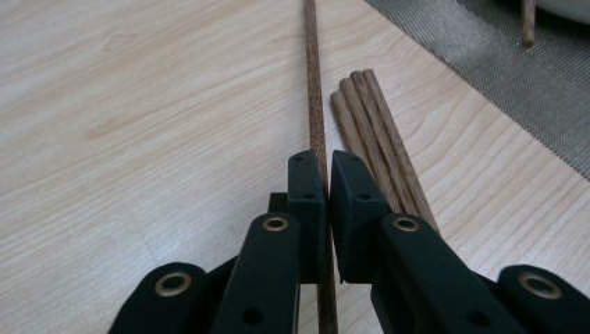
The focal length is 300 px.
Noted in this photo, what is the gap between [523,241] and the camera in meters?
0.135

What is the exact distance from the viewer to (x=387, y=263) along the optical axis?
0.068 metres

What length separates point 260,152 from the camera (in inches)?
6.03

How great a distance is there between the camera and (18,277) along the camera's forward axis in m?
0.126

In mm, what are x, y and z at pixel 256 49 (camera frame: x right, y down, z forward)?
(-23, -72, 184)

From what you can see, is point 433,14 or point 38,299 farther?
point 433,14

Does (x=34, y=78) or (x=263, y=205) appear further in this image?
(x=34, y=78)

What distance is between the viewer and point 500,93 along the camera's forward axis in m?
0.171

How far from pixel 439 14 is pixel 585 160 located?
120 millimetres

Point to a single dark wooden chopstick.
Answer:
(316, 84)

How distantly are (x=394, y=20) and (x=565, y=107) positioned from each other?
0.110 metres

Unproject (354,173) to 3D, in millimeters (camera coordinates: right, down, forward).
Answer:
(18, 2, 90)

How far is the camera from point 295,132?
158mm

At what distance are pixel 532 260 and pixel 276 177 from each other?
0.120m

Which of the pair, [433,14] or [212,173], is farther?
[433,14]

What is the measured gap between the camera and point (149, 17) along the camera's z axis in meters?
0.196

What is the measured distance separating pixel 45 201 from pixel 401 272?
161 mm

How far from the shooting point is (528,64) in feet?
0.591
